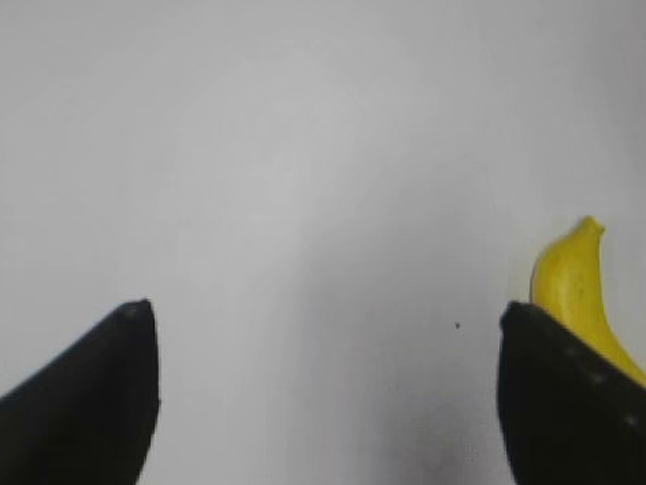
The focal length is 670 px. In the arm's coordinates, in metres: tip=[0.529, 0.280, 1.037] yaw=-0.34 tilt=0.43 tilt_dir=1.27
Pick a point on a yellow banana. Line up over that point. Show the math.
Yellow banana: pixel (567, 282)
Spot straight below the gripper: (327, 262)
Offset right in the image ≈ 0.131 m
Offset up in the image ≈ -0.007 m
Image right, in the arm's axes = (cos(yaw), sin(yaw)) = (cos(-0.34), sin(-0.34)) = (0.943, -0.333)
Image up, in the arm's axes = (-sin(yaw), cos(yaw)) = (0.333, 0.943)
Move = offset right × image right + offset up × image up = 0.131 × (0.943, -0.333) + (-0.007) × (0.333, 0.943) = (0.121, -0.050) m
New position = tip + move = (0.529, 0.280) + (0.121, -0.050) = (0.650, 0.230) m
Distance to move = √(0.121² + (-0.050)²) = 0.131 m
Lined up before the move (within 0.02 m)? 0.131 ≥ 0.02, so no
